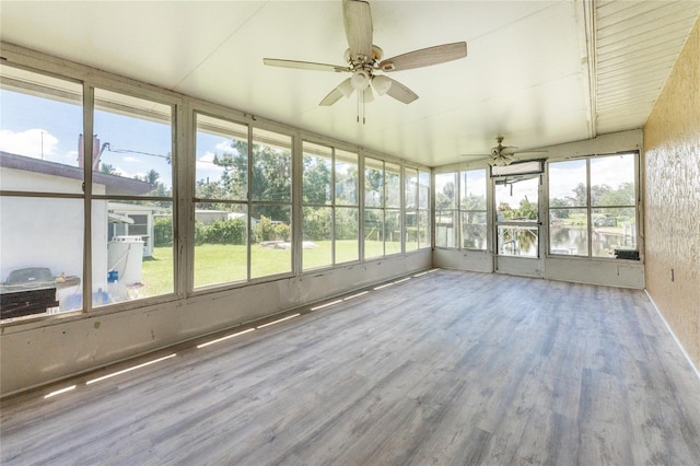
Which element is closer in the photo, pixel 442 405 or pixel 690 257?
pixel 442 405

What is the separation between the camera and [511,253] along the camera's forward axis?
24.8 ft

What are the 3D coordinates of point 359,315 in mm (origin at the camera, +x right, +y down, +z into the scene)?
(140, 1241, 4410)

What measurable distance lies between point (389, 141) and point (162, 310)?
4.75m

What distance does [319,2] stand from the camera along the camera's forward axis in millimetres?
2086

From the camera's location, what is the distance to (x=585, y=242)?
644 centimetres

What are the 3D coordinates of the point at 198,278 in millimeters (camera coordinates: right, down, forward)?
(-1911, 573, 3703)

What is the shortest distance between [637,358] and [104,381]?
514 cm

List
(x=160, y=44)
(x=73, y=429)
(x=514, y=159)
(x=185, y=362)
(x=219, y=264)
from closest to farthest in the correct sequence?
1. (x=73, y=429)
2. (x=160, y=44)
3. (x=185, y=362)
4. (x=219, y=264)
5. (x=514, y=159)

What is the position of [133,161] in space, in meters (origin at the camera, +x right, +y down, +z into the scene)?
(-2.38, -0.79, 3.23)

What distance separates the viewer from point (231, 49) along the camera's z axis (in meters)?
2.62

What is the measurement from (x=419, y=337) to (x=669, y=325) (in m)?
3.16

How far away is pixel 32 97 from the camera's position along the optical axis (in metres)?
2.65

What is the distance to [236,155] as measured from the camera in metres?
4.10

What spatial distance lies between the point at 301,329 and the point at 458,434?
7.74 ft

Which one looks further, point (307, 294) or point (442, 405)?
point (307, 294)

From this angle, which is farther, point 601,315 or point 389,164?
point 389,164

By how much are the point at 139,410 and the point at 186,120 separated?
3048 mm

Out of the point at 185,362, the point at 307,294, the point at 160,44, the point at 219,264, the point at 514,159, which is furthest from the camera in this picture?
the point at 514,159

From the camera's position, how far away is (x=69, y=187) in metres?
2.84

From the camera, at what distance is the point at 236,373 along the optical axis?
276 centimetres

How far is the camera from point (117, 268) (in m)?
3.11

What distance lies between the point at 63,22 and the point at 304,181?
321 cm
